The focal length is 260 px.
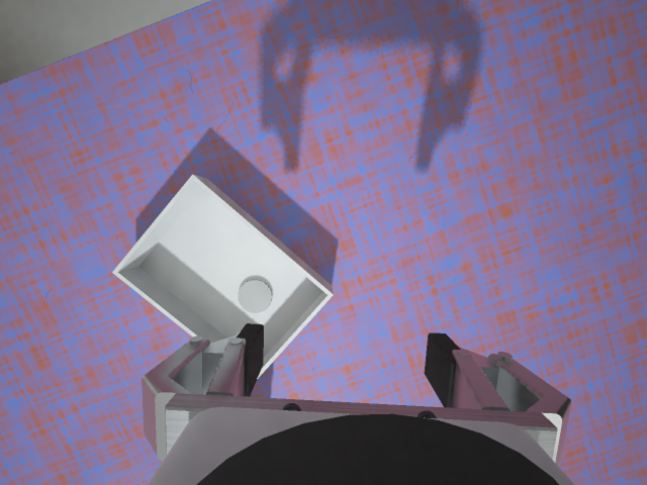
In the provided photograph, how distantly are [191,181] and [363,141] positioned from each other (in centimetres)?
11.0

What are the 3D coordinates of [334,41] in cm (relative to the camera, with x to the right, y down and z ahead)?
(0.7, -12.8, 16.7)

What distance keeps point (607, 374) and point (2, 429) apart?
0.442m

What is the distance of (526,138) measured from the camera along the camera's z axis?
17.5cm

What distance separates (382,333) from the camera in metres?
0.187

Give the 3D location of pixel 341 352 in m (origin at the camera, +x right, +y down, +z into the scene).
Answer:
(0.013, 0.078, 0.188)

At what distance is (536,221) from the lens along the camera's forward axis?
7.11 inches

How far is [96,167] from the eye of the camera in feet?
0.569

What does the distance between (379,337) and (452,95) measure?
0.559 feet

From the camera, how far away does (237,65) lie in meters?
0.168

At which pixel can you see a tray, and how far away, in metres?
[213,269], 0.178 metres

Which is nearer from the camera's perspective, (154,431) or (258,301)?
(154,431)

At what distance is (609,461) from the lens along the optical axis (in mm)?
200

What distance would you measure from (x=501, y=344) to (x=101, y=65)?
32.8 centimetres

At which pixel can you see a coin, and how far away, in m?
(255, 296), 0.178 m

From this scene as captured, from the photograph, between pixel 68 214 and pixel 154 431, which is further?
pixel 68 214

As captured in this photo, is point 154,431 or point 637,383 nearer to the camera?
point 154,431

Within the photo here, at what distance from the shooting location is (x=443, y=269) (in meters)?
0.183

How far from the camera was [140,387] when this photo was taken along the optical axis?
0.620 ft
